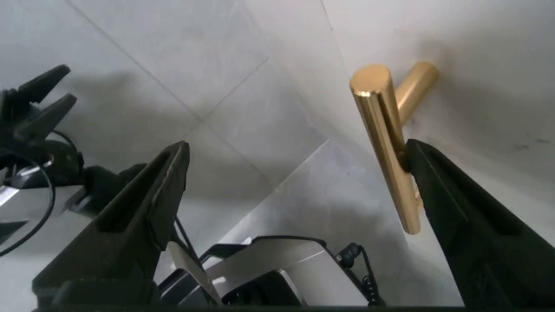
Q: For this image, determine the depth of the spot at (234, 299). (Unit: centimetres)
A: 71.0 cm.
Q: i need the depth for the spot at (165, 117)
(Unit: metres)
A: It's 0.749 m away.
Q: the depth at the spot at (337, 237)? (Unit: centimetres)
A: It's 101.6 cm away.
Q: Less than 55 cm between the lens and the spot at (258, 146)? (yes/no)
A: No.
